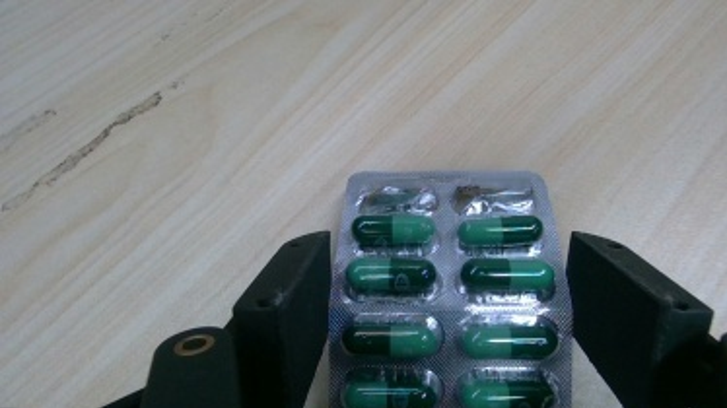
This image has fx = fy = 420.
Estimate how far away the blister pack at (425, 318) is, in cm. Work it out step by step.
Physical size ≈ 4.9 cm
Edge pixels: (331, 318), (570, 318)
Size in the image = 570 - 331 = 239 px
Distance from the camera = focal length * physical size / size in the image = 420 * 4.9 / 239 = 8.6 cm
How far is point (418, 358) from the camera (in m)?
0.08
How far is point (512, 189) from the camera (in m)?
0.10
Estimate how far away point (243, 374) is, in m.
0.07
